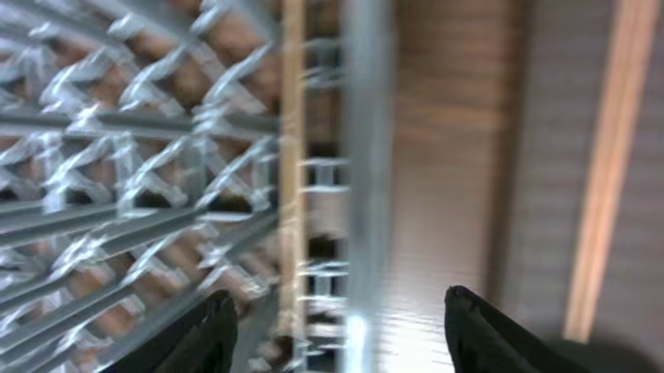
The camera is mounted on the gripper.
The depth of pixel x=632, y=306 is 19.5 centimetres.
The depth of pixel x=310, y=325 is 21.2 centimetres.
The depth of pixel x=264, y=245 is 21.1 centimetres.
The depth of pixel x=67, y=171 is 21.2 centimetres.
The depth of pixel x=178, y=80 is 20.2 centimetres.
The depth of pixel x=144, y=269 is 21.7 centimetres.
